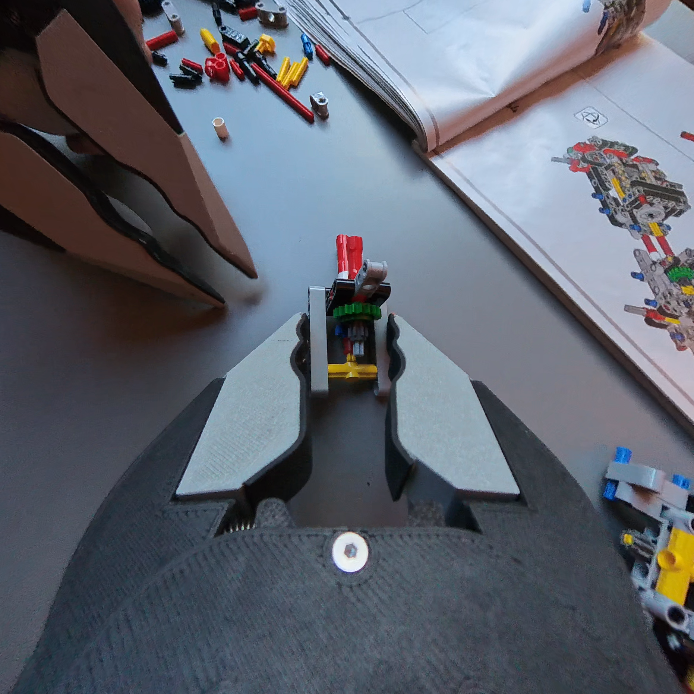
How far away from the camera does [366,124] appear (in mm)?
196

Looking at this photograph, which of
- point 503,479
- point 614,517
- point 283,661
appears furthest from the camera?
point 614,517

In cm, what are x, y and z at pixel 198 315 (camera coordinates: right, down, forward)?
(-8.0, -1.8, 16.3)

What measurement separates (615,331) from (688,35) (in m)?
0.25

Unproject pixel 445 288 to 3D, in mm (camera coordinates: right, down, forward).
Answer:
(54, -33, 165)

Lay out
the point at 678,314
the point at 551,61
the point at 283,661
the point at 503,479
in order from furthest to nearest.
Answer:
the point at 551,61, the point at 678,314, the point at 503,479, the point at 283,661

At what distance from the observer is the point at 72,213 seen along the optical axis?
11.8cm

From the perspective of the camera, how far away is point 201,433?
0.08m

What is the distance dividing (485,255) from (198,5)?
0.949 feet

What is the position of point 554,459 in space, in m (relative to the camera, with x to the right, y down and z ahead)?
(0.048, 0.026, 0.070)

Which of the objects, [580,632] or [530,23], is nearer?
[580,632]

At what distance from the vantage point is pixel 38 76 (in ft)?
0.33

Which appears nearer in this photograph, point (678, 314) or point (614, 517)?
point (614, 517)

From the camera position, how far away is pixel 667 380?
0.473 ft

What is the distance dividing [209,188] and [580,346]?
19.5cm

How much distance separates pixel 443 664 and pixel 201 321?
16.2cm

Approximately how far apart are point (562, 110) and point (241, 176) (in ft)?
0.68

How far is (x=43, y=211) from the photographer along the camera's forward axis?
11.6cm

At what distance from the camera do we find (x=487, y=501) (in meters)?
0.06

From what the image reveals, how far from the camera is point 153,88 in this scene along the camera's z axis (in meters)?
0.11

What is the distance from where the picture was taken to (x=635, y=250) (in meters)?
0.16

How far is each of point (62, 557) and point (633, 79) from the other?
0.42m
